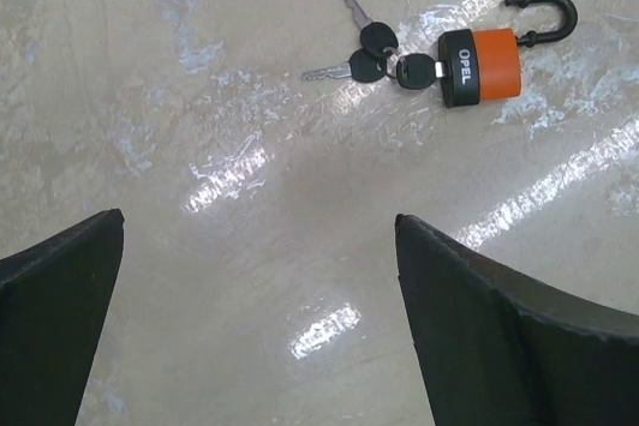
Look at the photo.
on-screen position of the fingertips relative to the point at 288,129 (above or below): below
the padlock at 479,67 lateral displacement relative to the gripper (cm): 12 right
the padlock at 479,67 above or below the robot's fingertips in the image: above
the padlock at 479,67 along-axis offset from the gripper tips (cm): 13
